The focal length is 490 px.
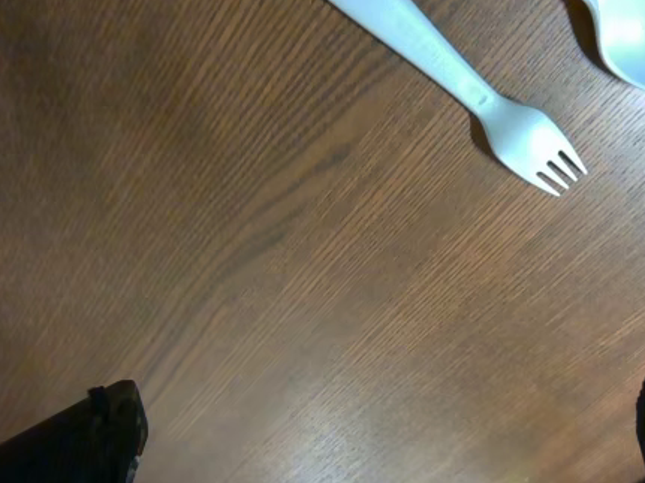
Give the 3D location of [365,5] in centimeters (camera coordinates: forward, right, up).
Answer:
(17.7, 1.6, 8.8)

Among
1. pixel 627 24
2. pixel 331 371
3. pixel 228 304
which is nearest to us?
pixel 627 24

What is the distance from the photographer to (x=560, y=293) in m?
0.244

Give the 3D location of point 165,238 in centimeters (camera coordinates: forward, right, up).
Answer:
(23.7, -7.3, 0.2)

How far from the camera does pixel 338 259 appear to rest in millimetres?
239

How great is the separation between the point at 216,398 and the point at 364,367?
0.088 meters

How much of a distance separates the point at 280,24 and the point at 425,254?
122 mm

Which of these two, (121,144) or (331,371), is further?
(331,371)

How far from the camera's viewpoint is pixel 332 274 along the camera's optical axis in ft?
0.800

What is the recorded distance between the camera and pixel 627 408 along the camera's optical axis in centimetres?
28.6

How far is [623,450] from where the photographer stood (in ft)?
1.004

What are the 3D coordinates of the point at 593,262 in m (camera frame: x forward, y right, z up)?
(0.233, 0.138, -0.011)

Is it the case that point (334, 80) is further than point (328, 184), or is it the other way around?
point (328, 184)

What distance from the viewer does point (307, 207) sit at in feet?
0.740

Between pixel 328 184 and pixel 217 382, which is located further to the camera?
pixel 217 382

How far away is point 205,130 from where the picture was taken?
21.0 cm

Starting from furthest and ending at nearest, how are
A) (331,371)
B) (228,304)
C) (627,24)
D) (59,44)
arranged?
1. (331,371)
2. (228,304)
3. (59,44)
4. (627,24)

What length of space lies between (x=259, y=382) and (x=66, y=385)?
0.107 meters

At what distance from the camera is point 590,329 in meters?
0.255

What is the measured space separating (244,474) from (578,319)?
230mm

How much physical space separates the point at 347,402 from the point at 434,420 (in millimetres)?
56

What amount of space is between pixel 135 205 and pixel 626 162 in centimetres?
22.4

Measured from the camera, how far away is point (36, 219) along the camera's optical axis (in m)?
0.235
